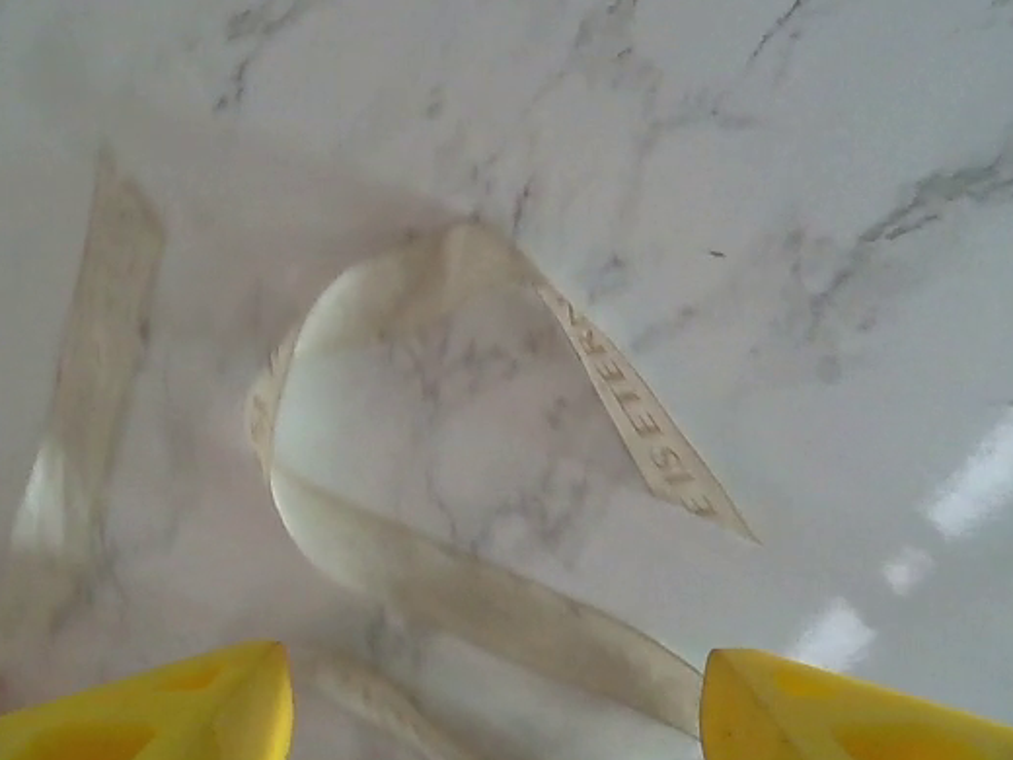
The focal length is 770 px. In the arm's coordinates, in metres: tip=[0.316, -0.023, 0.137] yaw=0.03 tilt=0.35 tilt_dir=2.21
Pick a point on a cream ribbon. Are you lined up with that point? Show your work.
Cream ribbon: at (400, 291)
Spot straight below the gripper: (590, 455)
Offset right in the picture: about -0.055 m
Offset up in the picture: about 0.046 m
Picture right, in the arm's axes = (cos(yaw), sin(yaw)) = (cos(0.03), sin(0.03)) = (1.000, 0.030)
Picture up, in the arm's axes = (-sin(yaw), cos(yaw)) = (-0.030, 1.000)
Move = offset right * picture right + offset up * picture up = -0.055 * (1.000, 0.030) + 0.046 * (-0.030, 1.000) = (-0.056, 0.044) m
Goal = tip + move = (0.316, -0.023) + (-0.056, 0.044) = (0.260, 0.021) m
Length of the move = sqrt((-0.056)^2 + 0.044^2) = 0.071 m
Lined up (within 0.02 m)? 0.071 >= 0.02, so no
